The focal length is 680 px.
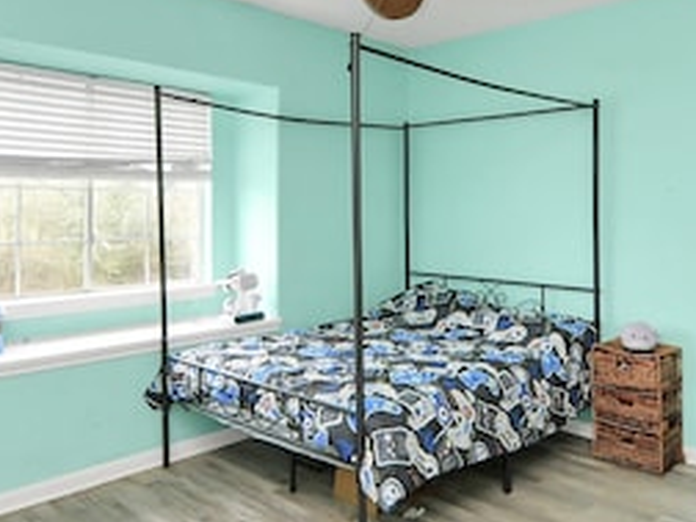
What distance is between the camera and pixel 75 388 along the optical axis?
130 inches

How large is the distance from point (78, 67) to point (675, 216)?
10.9 ft

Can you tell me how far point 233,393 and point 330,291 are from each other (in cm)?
142

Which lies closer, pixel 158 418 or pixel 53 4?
pixel 53 4

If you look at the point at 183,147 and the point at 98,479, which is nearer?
the point at 98,479

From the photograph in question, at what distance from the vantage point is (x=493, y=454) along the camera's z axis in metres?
3.10

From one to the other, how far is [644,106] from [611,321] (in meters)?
1.25

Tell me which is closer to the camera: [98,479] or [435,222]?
[98,479]

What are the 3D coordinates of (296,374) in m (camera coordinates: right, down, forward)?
(-0.25, 0.52, 3.23)

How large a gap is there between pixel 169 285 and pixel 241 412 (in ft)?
4.10

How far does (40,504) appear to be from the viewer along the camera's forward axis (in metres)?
3.16

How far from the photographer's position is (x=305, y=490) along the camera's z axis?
132 inches

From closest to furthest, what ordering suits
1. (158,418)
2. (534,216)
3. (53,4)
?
(53,4)
(158,418)
(534,216)

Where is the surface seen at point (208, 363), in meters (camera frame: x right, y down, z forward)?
(-0.71, 0.50, 3.43)

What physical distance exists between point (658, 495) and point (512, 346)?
966mm

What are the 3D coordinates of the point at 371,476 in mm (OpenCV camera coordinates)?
(79, 799, 2626)

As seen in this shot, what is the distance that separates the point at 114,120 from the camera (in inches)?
148

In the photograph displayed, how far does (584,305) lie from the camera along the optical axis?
13.7ft

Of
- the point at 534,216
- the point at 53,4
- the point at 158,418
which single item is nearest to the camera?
the point at 53,4

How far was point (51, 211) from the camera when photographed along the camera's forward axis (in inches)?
142

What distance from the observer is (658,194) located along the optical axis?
12.5ft

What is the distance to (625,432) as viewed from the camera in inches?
144

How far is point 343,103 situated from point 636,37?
5.97 ft
